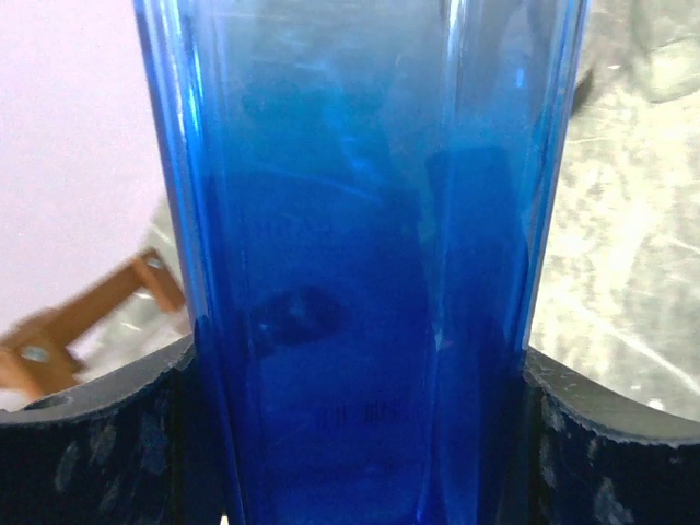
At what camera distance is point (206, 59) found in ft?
0.268

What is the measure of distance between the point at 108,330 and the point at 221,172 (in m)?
0.567

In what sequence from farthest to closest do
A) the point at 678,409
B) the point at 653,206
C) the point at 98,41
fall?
the point at 98,41
the point at 653,206
the point at 678,409

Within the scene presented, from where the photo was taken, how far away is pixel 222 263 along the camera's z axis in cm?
9.3

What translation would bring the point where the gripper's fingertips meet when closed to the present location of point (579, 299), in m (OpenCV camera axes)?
(0.158, 0.008, 0.175)

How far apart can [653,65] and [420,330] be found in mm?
377

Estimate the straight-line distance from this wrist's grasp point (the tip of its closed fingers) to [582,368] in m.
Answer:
0.227

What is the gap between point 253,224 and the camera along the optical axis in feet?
0.300

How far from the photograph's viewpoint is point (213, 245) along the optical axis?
9.2 centimetres

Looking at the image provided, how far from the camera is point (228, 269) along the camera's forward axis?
3.69 inches

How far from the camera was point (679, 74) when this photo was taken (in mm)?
339

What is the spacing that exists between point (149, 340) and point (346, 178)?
0.509 m

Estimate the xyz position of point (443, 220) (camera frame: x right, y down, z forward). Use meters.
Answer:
(0.019, -0.008, 0.093)

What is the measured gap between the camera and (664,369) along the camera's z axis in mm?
284

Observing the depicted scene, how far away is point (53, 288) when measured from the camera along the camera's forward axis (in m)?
0.542

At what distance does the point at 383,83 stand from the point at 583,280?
0.968 feet

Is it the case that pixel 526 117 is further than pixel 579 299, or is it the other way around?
pixel 579 299

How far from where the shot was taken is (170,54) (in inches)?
3.22

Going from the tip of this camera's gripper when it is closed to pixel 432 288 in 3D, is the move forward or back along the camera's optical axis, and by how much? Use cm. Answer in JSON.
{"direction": "back", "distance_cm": 5.2}

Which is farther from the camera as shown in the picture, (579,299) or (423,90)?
(579,299)

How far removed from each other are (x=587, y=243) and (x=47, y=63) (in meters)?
0.544

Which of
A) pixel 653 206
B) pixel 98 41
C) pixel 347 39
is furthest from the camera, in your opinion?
pixel 98 41

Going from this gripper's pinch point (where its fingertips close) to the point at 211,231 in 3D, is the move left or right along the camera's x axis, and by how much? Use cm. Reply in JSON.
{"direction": "left", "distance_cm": 3.1}

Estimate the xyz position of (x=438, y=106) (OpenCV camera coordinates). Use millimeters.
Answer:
(16, -29, 86)

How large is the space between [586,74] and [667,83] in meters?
0.062

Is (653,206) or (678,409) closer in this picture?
(678,409)

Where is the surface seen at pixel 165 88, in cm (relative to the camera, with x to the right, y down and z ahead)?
(-3.2, -3.0, 8.4)
